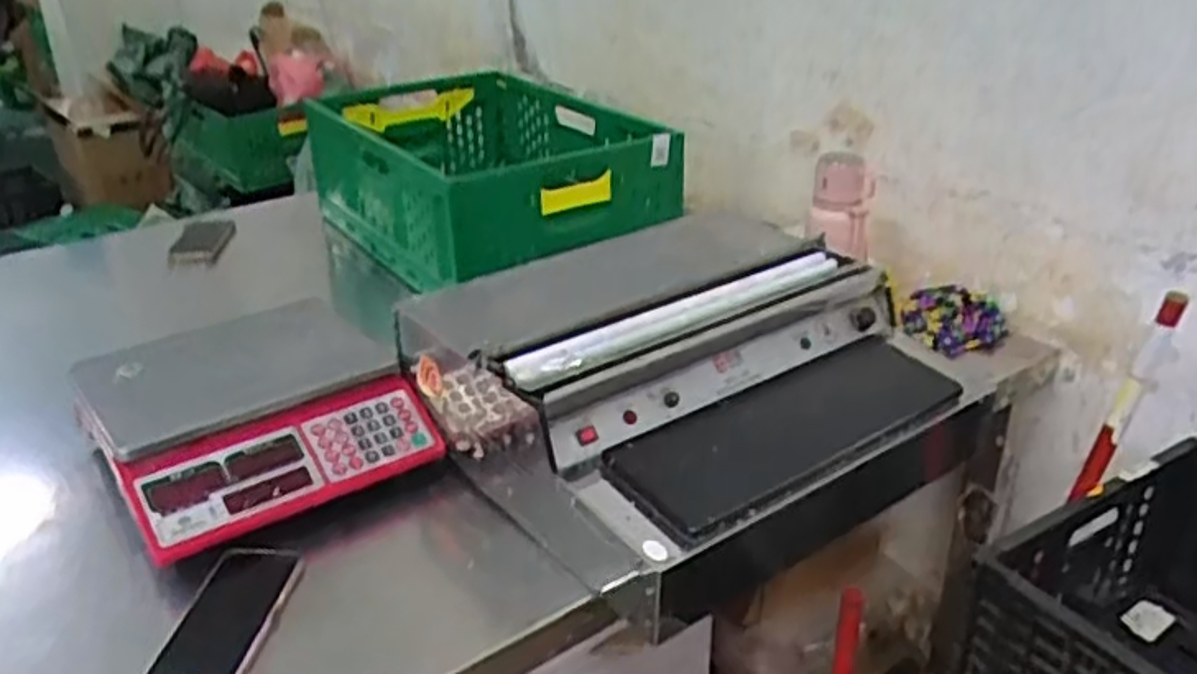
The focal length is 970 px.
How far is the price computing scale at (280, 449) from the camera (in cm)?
104.7
